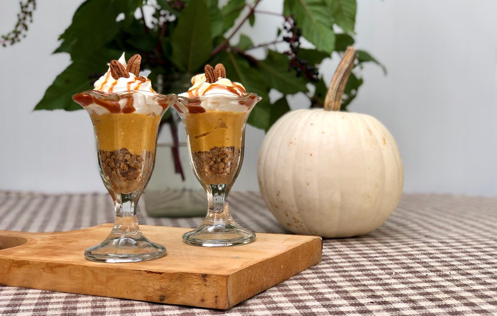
what is distance of the white pumpkin located at (330,172) to the camera
113.2 cm
what is distance of the glass dessert cup located at (125,164) to the camera
91.2 cm
what is distance of the glass foot located at (125,248) to the camera
92.4 cm
